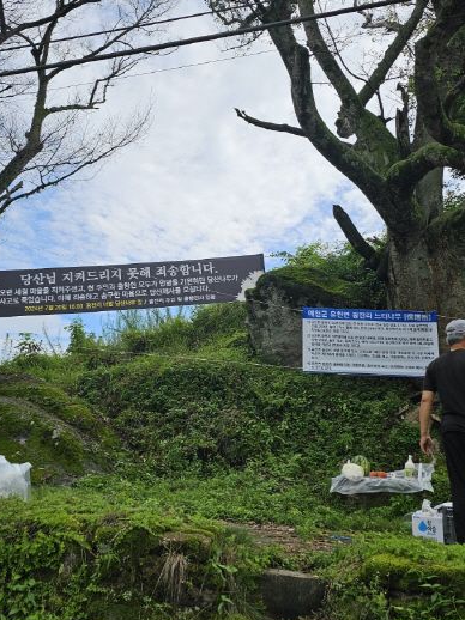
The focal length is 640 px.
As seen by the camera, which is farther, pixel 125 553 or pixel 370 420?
pixel 370 420

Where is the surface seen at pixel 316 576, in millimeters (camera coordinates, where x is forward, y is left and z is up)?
(3851, -500, -1577)

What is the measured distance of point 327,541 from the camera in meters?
5.18

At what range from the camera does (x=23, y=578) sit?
381cm

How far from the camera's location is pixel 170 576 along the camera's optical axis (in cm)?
365

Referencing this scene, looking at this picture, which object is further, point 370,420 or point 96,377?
point 96,377

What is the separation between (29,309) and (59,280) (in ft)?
2.81

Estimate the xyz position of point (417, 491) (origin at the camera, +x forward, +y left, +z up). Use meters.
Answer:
(6.80, -1.94, -1.90)

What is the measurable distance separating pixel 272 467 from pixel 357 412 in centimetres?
172

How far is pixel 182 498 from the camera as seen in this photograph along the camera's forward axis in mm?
6205

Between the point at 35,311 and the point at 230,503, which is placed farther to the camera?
the point at 35,311

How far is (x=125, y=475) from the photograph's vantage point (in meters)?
7.56

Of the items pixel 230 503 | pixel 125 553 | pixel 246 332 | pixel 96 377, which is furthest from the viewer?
pixel 246 332

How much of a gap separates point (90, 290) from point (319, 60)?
21.3ft

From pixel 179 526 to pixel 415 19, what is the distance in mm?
11864

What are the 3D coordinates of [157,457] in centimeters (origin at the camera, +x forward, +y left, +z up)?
(820, 95, -188)

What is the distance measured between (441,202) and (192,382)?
217 inches

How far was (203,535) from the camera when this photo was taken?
3881 millimetres

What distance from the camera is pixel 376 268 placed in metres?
11.7

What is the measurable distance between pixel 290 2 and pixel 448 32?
2443 mm

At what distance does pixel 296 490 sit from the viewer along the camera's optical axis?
7227 millimetres

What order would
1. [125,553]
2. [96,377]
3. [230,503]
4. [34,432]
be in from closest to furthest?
1. [125,553]
2. [230,503]
3. [34,432]
4. [96,377]

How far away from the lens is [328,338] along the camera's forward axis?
9.52 meters
